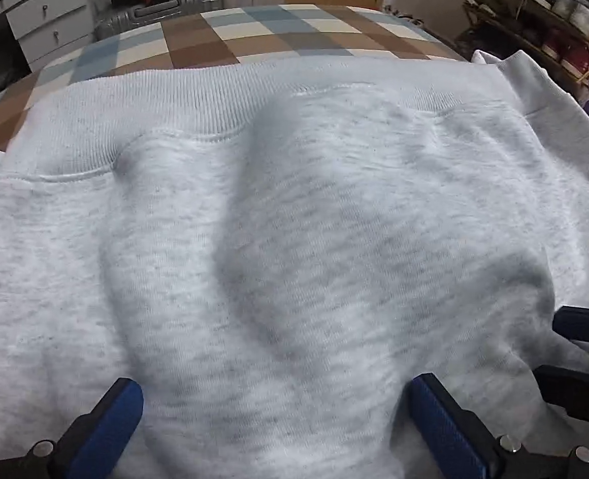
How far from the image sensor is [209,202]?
0.129 m

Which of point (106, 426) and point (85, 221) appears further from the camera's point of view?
point (85, 221)

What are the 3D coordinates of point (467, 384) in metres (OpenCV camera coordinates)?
(0.071, 0.055, 0.103)

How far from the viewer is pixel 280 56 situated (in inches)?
11.86

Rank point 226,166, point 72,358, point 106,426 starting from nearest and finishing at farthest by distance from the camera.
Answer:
point 106,426
point 72,358
point 226,166

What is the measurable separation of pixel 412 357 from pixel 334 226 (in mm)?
58

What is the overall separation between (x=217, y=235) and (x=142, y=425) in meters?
0.079

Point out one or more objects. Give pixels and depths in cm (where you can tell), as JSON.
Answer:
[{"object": "grey sweatshirt", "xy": [275, 250], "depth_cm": 11.5}, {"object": "suitcase", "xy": [158, 9]}, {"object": "checked desk", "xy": [224, 37], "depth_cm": 33.3}, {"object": "shoe rack", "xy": [544, 1]}]

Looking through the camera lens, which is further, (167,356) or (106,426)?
(167,356)

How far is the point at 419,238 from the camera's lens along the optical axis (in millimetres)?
119

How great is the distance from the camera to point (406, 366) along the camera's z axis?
0.105m

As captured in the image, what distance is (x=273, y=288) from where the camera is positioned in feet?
0.357

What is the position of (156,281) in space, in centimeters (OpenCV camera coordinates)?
(-5.2, 1.5, 10.9)

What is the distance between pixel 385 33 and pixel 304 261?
0.455 m

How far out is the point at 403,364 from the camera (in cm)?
10.5

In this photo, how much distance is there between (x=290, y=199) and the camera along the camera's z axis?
4.78 inches

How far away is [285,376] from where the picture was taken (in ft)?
0.316

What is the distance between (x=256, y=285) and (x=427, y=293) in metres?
0.066
